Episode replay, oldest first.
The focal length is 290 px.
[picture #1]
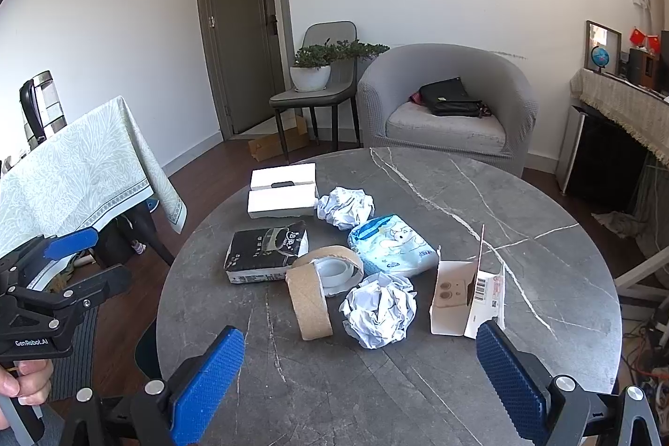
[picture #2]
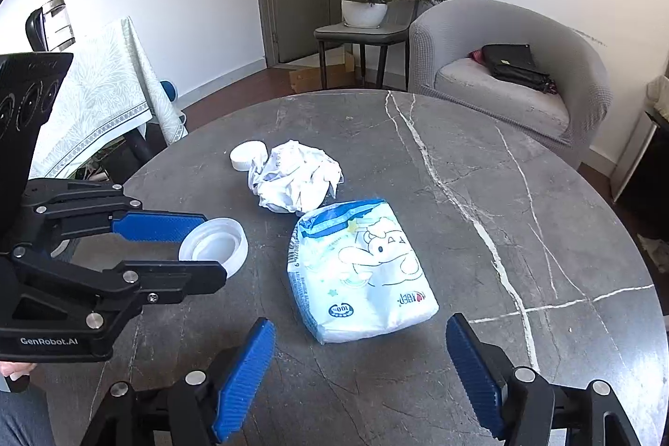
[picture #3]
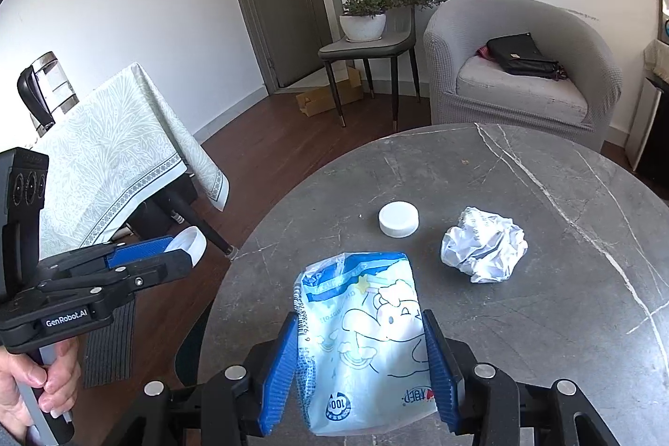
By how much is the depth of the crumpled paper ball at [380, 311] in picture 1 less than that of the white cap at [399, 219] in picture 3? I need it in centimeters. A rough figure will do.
3 cm

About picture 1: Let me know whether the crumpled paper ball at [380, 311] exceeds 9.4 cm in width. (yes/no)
No

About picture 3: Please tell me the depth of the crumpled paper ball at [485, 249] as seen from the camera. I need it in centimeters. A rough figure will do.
16 cm

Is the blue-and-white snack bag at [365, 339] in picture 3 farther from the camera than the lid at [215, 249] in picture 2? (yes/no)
No

